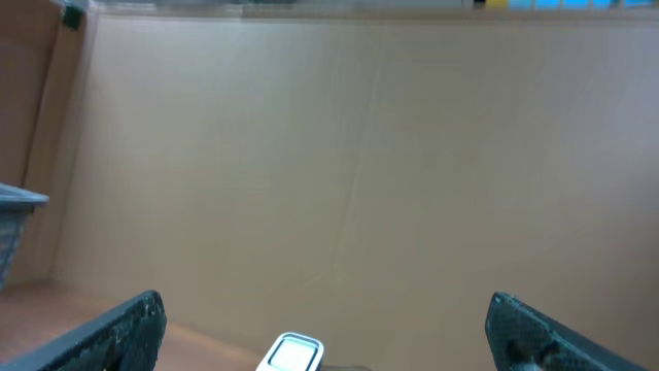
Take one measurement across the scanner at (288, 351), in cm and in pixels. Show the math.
Physical span ≈ 9.6 cm
Edge pixels: (268, 351), (323, 351)
Span in the image = 323 − 268 = 55 px
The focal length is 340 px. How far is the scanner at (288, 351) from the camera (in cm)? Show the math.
Distance from the camera = focal length × physical span / span in the image = 340 × 9.6 / 55 = 59.3 cm
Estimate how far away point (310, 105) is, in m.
0.74
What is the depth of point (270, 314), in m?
0.72
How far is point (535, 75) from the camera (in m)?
0.62
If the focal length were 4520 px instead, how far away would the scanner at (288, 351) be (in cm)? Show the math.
Distance from the camera = focal length × physical span / span in the image = 4520 × 9.6 / 55 = 788.9 cm
